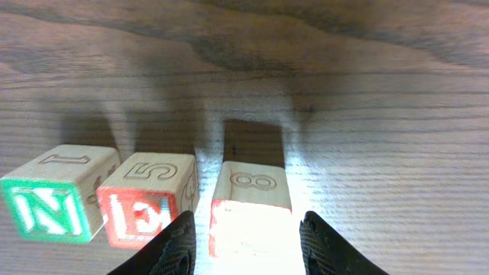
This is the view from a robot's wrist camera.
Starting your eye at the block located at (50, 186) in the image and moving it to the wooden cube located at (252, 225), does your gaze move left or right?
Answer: right
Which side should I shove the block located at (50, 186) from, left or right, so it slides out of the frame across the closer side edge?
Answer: right
